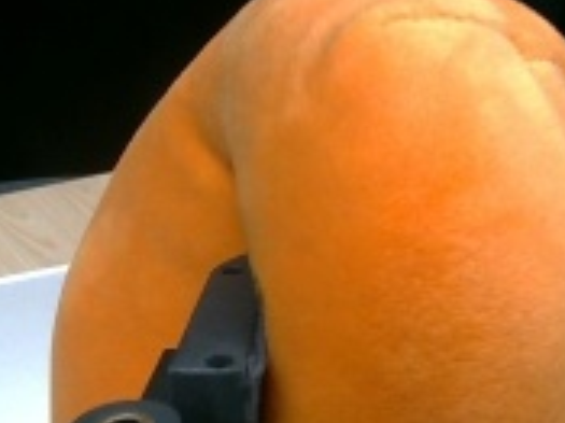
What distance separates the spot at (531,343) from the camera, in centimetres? 6.5 cm
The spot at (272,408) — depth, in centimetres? 7.4 cm
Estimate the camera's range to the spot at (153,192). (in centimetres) 10.5 cm
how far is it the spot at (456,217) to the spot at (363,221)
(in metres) 0.009 m
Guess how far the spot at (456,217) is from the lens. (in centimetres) 6.6 cm
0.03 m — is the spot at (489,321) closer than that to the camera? no
